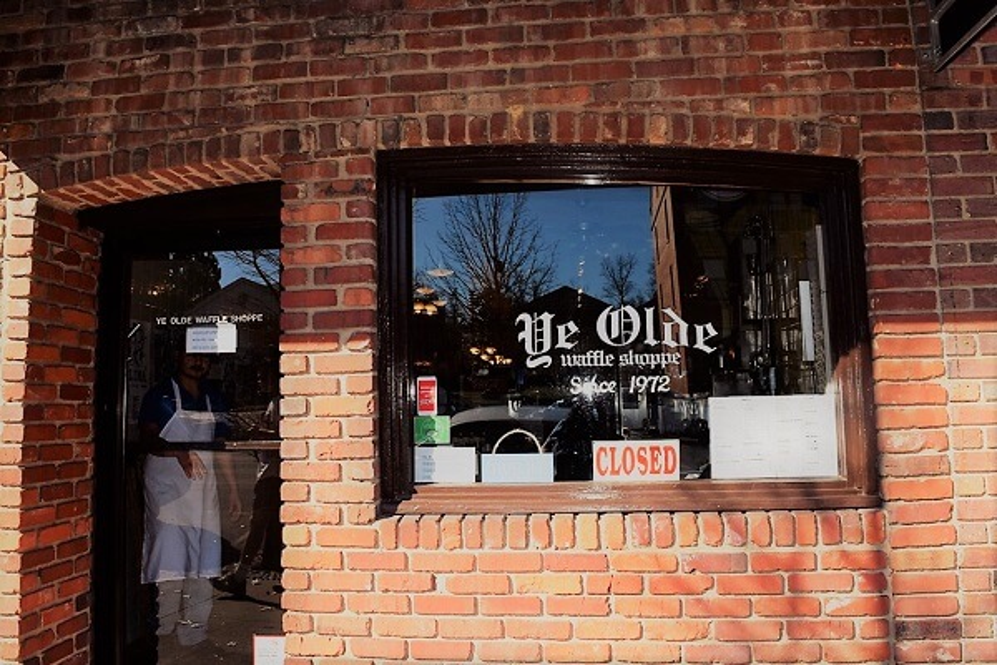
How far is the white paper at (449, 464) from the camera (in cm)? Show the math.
Endpoints: (413, 464), (477, 464)
Real span ≈ 28.1 cm
Apparent span = 477 - 413 = 64 px
Focal length ≈ 720 px
Distance = focal length · real span / apparent span = 720 · 28.1 / 64 = 316.1 cm
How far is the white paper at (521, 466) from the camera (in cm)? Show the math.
Endpoints: (480, 468), (554, 467)
Real span ≈ 32.5 cm
Apparent span = √((554 - 480)² + (468 - 467)²) = 74 px
Distance = focal length · real span / apparent span = 720 · 32.5 / 74 = 316.2 cm
